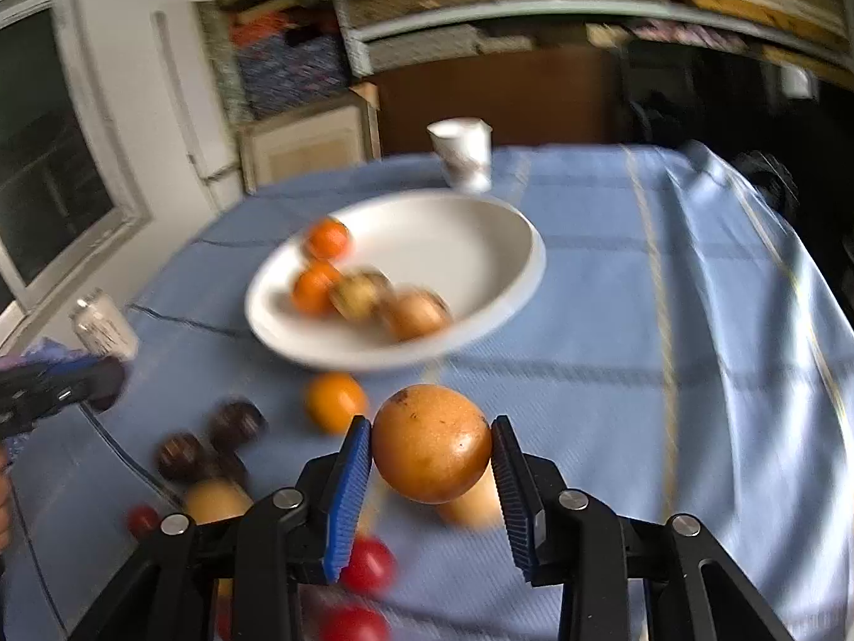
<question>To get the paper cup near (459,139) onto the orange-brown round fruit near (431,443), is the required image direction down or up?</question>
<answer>down</answer>
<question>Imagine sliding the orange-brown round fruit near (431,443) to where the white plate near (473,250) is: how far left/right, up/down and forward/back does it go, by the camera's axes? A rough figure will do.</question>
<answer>right: 39 mm, then up: 107 mm, then forward: 251 mm</answer>
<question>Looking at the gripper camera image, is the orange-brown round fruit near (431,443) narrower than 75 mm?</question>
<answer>yes</answer>
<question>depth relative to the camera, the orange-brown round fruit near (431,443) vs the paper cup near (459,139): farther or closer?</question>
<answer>closer</answer>
